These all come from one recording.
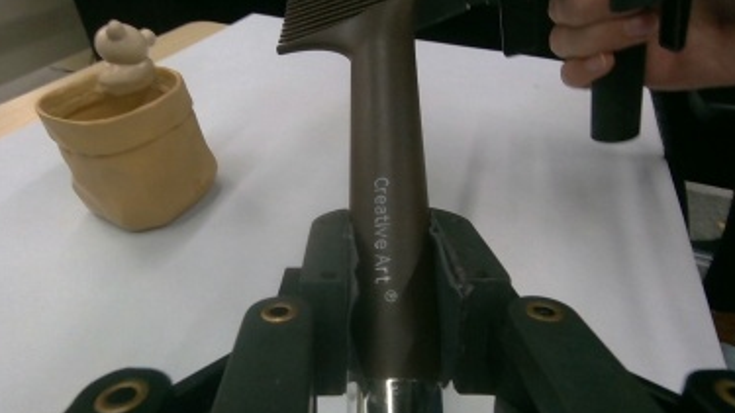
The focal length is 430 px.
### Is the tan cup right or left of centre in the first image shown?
left

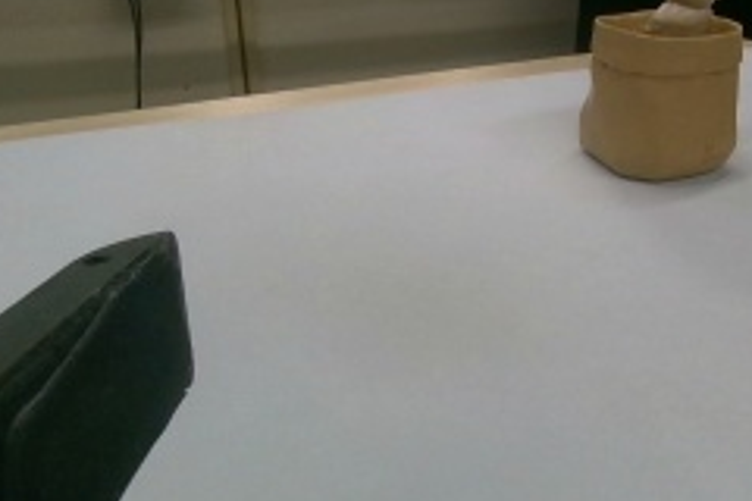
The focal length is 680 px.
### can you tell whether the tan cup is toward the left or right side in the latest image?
right

